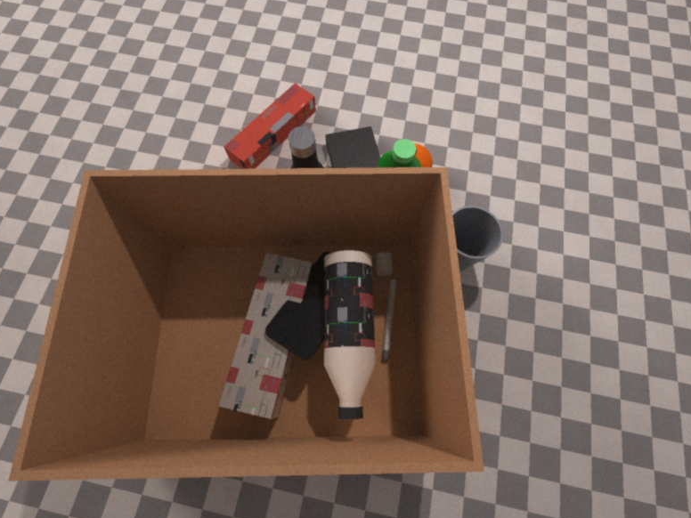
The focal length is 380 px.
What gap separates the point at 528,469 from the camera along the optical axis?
52.4 centimetres

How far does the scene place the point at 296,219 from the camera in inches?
20.80

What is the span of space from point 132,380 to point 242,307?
17.2cm

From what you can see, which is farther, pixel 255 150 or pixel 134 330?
pixel 255 150

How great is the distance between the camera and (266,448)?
43.0cm

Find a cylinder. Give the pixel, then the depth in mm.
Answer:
(384, 263), 589 mm

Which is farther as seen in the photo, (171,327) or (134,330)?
(171,327)

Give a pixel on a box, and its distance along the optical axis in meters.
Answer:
[271, 127], 0.656 meters

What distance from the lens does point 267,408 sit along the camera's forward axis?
47.8 cm

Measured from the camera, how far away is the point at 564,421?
545 mm

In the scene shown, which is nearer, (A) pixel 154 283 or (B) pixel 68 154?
(A) pixel 154 283

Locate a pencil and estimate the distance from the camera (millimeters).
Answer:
[389, 318], 577 millimeters

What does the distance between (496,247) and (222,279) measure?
0.41 meters

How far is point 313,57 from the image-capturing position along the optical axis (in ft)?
2.49

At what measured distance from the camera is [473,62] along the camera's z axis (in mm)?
761

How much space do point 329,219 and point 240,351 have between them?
21.2 centimetres

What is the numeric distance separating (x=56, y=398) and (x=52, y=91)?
64.5 centimetres

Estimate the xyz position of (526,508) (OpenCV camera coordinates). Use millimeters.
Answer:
(240, 330, 509)

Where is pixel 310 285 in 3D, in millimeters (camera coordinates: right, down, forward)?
(-49, 37, 537)

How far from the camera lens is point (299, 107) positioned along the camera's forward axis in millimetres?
671
